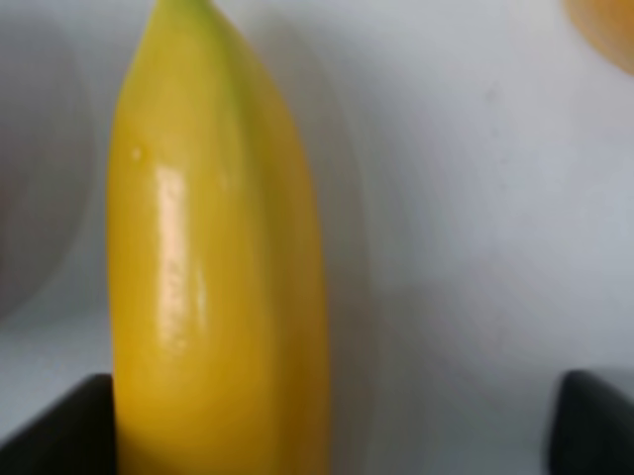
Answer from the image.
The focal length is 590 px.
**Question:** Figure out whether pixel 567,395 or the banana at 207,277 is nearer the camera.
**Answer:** banana at 207,277

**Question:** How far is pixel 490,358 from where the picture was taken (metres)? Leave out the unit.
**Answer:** 0.113

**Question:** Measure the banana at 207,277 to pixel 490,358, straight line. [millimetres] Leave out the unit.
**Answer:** 60

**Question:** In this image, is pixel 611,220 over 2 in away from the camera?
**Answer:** Yes.

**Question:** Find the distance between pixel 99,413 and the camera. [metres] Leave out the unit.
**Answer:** 0.109

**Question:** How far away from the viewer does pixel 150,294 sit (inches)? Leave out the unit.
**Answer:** 3.3

